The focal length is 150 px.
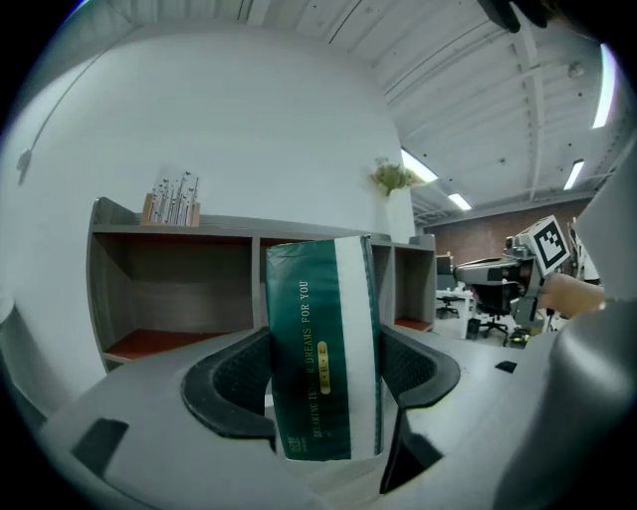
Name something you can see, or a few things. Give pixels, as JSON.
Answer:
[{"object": "shelf", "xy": [178, 299]}]

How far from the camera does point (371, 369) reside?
0.278ft

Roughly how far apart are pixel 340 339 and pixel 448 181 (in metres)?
3.78

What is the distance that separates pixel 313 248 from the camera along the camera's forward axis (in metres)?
0.10

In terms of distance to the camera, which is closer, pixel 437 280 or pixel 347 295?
pixel 347 295

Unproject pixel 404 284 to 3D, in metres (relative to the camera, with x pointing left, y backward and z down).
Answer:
(-0.346, -0.572, 0.123)

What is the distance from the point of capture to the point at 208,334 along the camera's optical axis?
0.28 m

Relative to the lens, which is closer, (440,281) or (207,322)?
(207,322)

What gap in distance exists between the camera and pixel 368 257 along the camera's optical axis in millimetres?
100

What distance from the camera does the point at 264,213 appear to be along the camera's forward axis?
0.36 metres

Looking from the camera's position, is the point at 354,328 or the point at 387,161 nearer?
the point at 354,328

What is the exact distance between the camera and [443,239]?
156.81 inches

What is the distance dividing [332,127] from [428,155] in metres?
2.35

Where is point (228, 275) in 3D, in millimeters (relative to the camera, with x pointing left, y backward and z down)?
(214, -313, 48)

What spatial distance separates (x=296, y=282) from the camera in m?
0.10

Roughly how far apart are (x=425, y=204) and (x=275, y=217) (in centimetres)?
422.4

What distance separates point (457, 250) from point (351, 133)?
5.00 metres

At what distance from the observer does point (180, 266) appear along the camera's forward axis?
26.4 centimetres
